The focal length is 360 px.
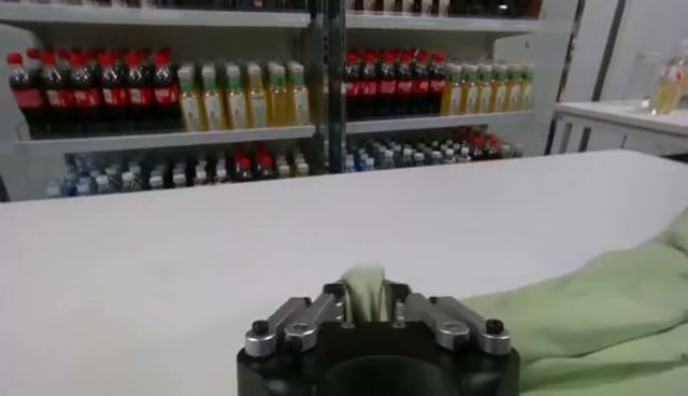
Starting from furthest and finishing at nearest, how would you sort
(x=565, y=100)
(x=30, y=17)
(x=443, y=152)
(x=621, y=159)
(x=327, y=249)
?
(x=565, y=100), (x=443, y=152), (x=30, y=17), (x=621, y=159), (x=327, y=249)

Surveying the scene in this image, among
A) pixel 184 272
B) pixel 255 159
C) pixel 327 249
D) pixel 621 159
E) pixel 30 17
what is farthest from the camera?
pixel 255 159

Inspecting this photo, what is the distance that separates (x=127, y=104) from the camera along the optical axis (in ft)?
3.533

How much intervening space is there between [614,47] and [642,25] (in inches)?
9.16

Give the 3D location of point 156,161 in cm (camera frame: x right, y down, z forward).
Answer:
(-70.9, -15.7, 133.2)

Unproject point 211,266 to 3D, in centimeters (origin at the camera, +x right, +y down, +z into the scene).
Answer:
(-13.5, 6.3, 35.8)

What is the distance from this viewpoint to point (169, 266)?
0.357 meters

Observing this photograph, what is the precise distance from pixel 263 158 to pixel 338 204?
859mm

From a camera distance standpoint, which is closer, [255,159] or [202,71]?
[202,71]

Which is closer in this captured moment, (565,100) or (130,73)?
(130,73)

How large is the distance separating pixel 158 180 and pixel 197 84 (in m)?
0.344

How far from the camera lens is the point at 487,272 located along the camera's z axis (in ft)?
1.177

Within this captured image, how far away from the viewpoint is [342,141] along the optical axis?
123.5 cm

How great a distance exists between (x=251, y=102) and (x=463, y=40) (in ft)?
3.604

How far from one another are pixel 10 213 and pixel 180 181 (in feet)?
2.553

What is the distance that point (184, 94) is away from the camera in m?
1.121

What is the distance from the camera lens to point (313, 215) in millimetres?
462

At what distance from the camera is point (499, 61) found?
1.562 meters

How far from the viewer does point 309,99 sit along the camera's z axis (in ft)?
4.141

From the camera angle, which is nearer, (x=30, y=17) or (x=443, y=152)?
(x=30, y=17)

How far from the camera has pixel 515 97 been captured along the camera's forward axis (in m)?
1.486

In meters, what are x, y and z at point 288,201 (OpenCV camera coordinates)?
(-0.078, -0.003, 0.498)

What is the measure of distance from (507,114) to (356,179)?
1.169 m
